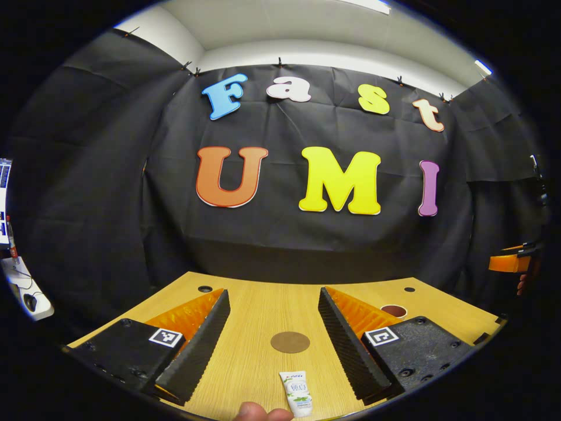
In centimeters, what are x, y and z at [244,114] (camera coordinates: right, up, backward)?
(-13.6, 41.7, -62.3)

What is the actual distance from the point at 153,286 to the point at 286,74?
47.56 inches

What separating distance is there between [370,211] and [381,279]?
34.5cm

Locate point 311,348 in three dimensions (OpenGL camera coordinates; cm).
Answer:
(6.8, -33.5, -29.5)

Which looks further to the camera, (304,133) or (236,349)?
(304,133)

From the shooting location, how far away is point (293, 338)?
1.089 ft

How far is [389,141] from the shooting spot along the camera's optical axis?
631 millimetres

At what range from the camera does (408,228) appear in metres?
0.653

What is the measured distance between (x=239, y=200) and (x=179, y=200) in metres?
0.233

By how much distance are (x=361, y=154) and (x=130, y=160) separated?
878 millimetres

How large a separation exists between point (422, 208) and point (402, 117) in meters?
0.478

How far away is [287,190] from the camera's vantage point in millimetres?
635

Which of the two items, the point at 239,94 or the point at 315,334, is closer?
the point at 315,334

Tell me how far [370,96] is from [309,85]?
276mm

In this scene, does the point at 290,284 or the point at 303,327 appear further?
the point at 290,284

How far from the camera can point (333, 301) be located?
114mm

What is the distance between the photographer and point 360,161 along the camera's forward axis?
630mm

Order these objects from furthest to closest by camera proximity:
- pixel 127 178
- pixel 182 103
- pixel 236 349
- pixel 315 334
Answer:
pixel 182 103 → pixel 127 178 → pixel 315 334 → pixel 236 349

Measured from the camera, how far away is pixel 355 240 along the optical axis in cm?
64.8

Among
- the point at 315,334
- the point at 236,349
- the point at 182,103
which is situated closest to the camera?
the point at 236,349

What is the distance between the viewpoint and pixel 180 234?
0.630 meters

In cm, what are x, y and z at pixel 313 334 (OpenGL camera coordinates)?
(8.0, -33.3, -34.6)

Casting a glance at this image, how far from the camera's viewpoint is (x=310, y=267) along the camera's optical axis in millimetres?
653
